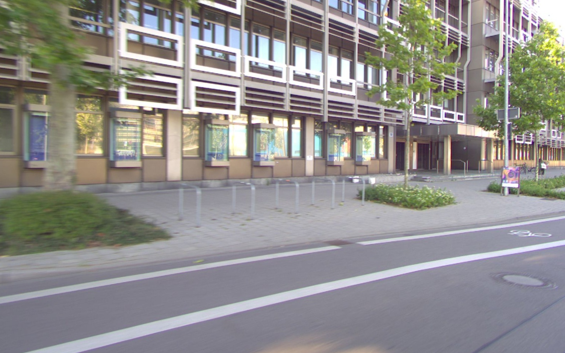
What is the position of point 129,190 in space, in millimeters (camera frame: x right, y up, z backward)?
(-5601, -496, -13626)

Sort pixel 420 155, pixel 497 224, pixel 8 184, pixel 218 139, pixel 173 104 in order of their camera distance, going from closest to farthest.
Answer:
pixel 497 224 < pixel 8 184 < pixel 173 104 < pixel 218 139 < pixel 420 155

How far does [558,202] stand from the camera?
13.7m

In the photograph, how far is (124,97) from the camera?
13.4 meters

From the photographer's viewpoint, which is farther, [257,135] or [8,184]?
[257,135]

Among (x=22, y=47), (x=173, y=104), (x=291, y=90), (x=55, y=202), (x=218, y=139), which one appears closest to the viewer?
(x=22, y=47)

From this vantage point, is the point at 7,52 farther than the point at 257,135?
No

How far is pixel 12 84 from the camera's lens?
11.3 meters

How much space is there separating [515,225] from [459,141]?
2846cm

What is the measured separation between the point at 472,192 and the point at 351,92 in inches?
300

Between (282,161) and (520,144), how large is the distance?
34.1 metres

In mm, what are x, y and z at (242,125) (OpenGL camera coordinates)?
(-1856, 2253, -17080)

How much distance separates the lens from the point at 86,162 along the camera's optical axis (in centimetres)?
1262

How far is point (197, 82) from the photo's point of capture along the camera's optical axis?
550 inches

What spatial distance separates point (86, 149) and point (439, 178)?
1913cm

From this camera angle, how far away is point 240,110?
17.0 meters

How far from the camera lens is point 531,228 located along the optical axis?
8.76 m

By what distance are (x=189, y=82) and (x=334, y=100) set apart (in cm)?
926

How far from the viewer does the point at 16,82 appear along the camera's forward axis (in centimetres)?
1123

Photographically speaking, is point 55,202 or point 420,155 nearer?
point 55,202

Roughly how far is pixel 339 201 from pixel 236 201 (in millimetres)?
3395

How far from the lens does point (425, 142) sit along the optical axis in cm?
3358

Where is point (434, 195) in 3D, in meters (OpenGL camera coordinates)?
(5.24, -0.61, -12.91)
